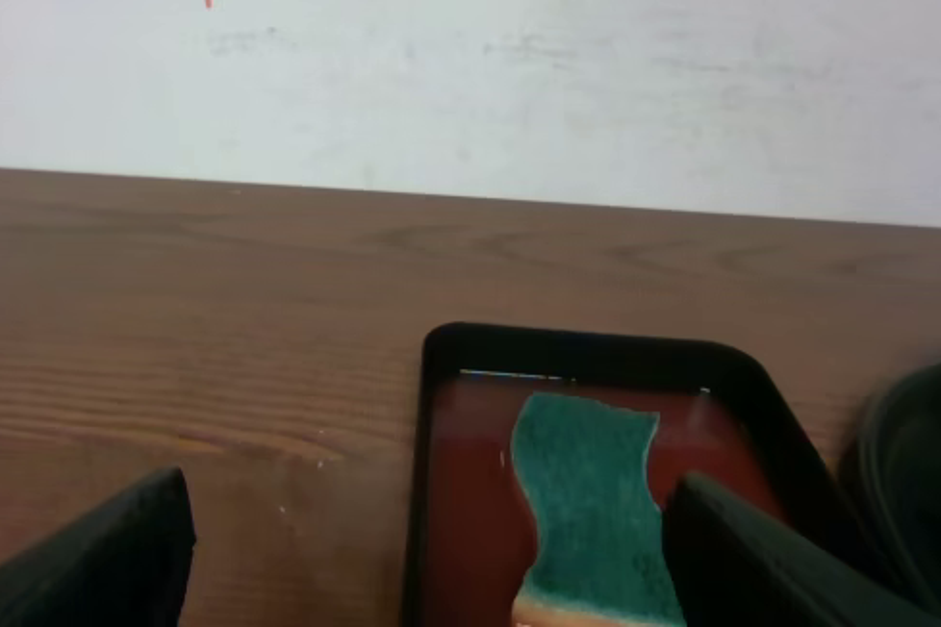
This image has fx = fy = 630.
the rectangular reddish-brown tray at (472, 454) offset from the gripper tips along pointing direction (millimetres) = 177
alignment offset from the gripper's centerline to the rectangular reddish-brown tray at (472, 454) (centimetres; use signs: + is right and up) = +2.2, -14.8
